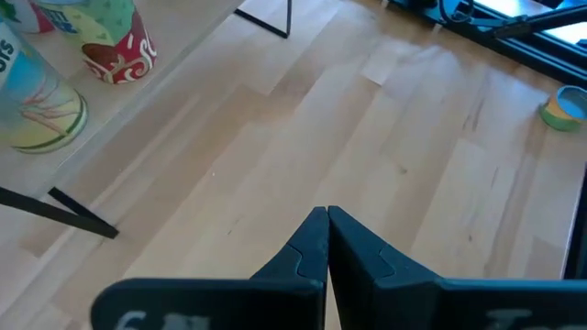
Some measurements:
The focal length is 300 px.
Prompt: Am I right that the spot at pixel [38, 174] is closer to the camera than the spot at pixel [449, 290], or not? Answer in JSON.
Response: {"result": false}

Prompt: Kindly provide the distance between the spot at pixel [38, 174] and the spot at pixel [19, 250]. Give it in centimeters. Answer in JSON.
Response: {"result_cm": 18.8}

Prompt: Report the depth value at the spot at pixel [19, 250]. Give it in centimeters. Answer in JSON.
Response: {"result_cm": 34.7}

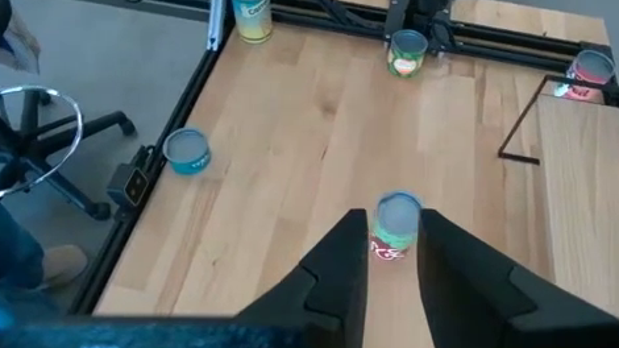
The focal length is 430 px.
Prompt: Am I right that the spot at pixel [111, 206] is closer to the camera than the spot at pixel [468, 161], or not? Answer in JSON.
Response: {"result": false}

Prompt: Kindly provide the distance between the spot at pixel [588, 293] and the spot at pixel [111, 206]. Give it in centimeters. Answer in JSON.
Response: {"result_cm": 149.3}

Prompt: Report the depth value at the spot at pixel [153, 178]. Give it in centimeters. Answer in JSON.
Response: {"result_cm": 64.9}

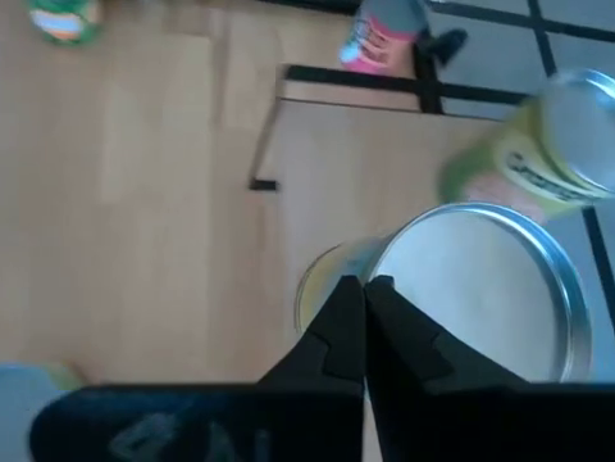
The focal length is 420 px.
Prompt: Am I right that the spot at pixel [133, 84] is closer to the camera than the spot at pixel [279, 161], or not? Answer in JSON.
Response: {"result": false}

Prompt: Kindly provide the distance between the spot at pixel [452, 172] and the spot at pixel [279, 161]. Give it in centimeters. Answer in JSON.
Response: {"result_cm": 11.4}

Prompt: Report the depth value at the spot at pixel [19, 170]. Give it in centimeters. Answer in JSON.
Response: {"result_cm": 35.7}

